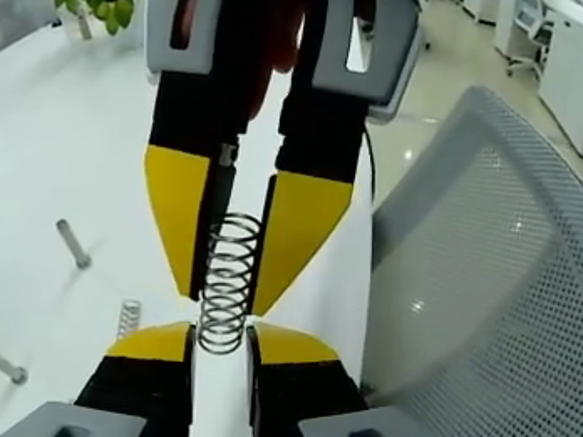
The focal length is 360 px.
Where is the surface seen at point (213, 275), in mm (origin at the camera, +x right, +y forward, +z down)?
(-24, 107, 18)

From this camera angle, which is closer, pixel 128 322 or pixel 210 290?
pixel 210 290

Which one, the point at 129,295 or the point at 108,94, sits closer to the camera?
the point at 129,295

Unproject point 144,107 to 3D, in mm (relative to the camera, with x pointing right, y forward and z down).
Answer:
(-228, 501, -171)

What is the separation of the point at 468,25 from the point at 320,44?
4.721m

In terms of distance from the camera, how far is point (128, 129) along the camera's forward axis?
45.7 cm

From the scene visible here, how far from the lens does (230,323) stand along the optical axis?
0.377ft

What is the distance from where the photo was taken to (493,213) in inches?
9.59

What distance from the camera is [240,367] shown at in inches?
9.79

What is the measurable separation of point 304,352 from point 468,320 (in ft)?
0.676

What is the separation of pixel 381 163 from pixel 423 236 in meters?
1.491

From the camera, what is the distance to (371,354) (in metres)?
0.289

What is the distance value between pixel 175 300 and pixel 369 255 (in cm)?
17.7

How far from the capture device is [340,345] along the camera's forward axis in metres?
0.264

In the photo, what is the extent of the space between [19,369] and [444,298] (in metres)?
0.350

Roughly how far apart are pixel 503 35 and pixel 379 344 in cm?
359.7

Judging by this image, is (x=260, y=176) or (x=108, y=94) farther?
(x=108, y=94)

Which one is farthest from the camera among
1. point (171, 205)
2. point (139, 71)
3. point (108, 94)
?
point (139, 71)

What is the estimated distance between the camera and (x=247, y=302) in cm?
10.4

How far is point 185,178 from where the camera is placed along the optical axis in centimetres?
9.4

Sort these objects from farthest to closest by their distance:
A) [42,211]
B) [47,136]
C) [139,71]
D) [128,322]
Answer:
1. [139,71]
2. [47,136]
3. [42,211]
4. [128,322]

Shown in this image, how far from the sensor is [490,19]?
348.0cm

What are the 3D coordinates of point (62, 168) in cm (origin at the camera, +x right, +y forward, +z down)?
(-30.1, 39.5, -5.9)
